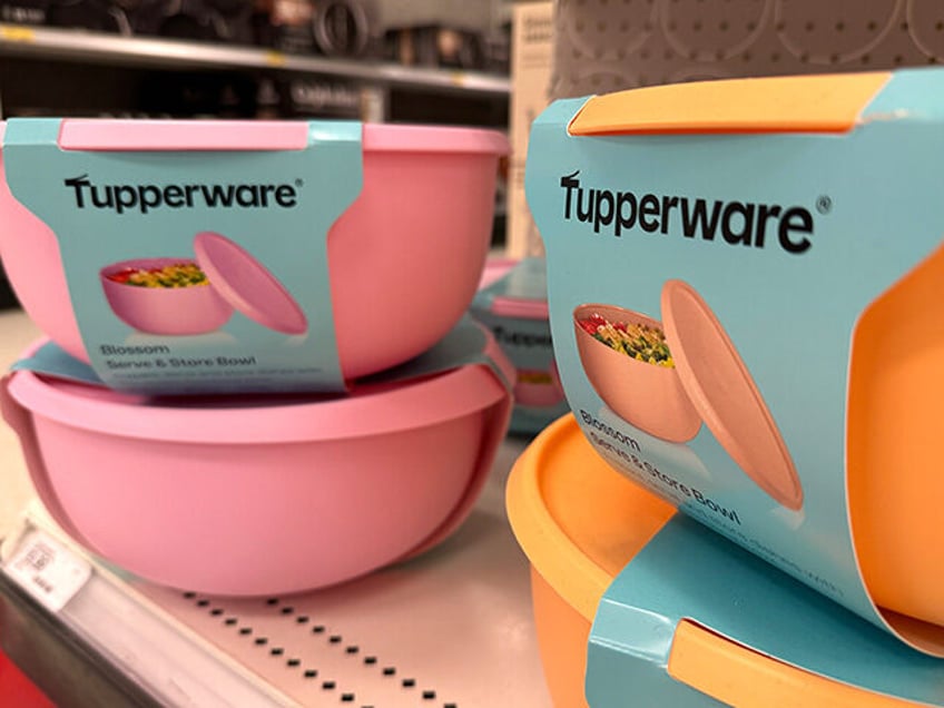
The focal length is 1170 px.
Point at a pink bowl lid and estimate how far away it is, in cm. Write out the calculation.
Position in the image: (266, 407)
Edges: (26, 407), (507, 399)
Span in pixels = √((507 − 26)² + (407 − 399)²) = 481 px
True span ≈ 24.5 cm
Distance = focal length × true span ÷ span in pixels = 1170 × 24.5 ÷ 481 = 59.6 cm
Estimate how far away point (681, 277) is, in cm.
41.9
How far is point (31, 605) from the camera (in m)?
0.675
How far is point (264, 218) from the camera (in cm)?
54.8
